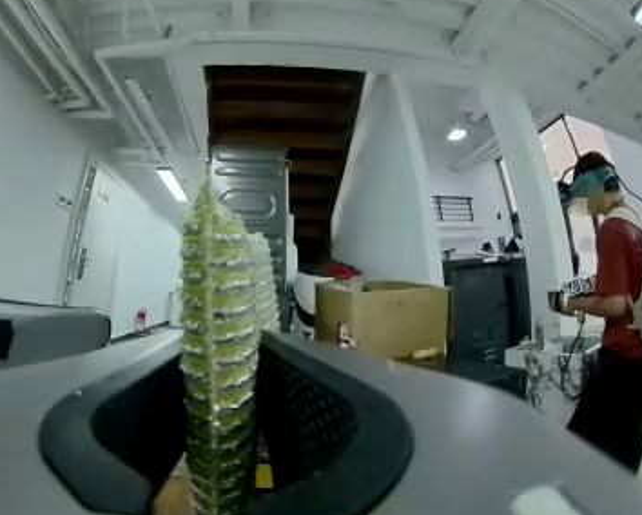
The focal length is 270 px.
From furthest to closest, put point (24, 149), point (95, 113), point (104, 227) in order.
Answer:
point (104, 227) → point (95, 113) → point (24, 149)

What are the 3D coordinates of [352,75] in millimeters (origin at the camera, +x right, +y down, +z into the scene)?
(331, -1413, 1939)

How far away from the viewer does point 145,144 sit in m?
2.321

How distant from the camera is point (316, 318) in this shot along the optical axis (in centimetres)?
168.0

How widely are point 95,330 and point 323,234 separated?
311.3 centimetres

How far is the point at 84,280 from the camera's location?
208.9cm

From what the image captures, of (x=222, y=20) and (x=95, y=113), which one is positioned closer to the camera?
(x=222, y=20)

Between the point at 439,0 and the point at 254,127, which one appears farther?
the point at 254,127

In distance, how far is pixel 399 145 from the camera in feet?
5.996

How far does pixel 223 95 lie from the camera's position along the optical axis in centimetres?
182.6

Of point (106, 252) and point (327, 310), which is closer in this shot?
point (327, 310)

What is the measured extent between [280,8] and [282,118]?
34.26 inches

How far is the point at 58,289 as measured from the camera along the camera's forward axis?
5.671 ft

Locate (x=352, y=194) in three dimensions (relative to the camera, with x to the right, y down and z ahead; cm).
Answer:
(32.1, -59.6, 269.3)

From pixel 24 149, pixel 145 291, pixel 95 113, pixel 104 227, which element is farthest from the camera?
pixel 145 291

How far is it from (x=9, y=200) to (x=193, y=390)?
2.269 meters

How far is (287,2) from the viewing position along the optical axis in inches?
50.86

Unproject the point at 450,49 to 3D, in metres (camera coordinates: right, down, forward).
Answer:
(1.087, -1.457, 1.723)

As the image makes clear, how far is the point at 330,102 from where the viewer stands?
209.7 cm

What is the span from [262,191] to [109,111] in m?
1.581

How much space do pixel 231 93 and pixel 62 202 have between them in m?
1.797

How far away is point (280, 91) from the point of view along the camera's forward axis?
1.886 m

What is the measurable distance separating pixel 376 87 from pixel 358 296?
1727mm
